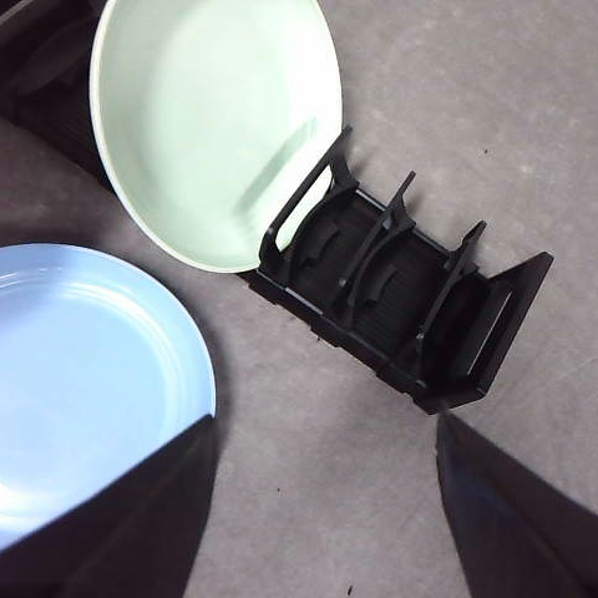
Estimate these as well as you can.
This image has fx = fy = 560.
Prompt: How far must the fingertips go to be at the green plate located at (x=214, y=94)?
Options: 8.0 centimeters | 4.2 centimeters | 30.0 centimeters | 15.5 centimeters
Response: 30.0 centimeters

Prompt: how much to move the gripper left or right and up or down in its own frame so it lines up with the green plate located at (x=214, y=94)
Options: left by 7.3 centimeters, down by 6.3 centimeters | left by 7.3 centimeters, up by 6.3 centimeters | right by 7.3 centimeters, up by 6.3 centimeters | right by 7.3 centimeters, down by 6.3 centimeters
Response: left by 7.3 centimeters, up by 6.3 centimeters

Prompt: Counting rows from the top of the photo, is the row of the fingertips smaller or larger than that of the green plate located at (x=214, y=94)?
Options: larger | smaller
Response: larger

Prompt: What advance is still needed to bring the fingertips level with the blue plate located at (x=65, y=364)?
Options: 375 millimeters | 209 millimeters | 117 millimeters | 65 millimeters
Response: 209 millimeters

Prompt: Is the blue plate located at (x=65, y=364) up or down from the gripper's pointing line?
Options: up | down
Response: down

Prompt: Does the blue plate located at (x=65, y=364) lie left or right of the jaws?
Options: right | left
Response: left

